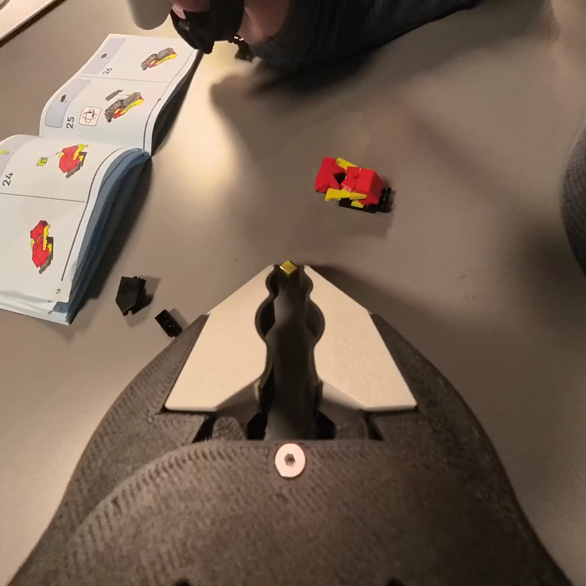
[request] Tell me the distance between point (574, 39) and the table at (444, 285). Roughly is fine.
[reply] 24 centimeters
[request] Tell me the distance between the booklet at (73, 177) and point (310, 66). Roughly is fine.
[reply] 20 centimeters
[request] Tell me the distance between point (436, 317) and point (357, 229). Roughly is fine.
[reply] 7 centimeters
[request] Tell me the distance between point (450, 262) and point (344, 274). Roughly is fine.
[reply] 6 centimeters
